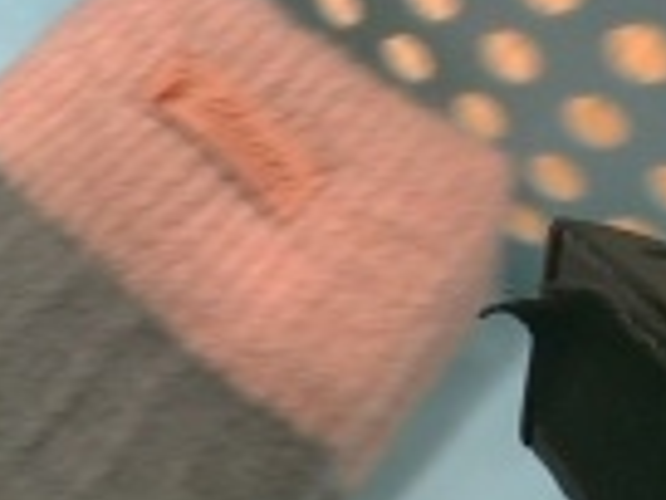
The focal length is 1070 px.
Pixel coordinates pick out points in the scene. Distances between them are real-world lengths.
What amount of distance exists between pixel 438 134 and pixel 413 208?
1.3 cm

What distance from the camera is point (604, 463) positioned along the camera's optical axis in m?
0.10

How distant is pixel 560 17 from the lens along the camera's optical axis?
15.0cm

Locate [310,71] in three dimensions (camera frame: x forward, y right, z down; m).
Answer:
(0.182, -0.005, -0.030)

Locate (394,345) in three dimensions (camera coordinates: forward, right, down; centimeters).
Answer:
(17.0, 0.9, 1.5)

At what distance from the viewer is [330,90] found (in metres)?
0.18

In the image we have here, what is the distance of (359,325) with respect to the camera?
170 millimetres

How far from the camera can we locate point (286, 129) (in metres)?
0.18

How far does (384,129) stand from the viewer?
17.9 centimetres

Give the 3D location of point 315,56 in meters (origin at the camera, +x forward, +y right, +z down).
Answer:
(0.183, -0.004, -0.032)

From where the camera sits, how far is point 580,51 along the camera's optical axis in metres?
0.15

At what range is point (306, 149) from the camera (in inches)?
6.99

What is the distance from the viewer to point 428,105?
183 mm
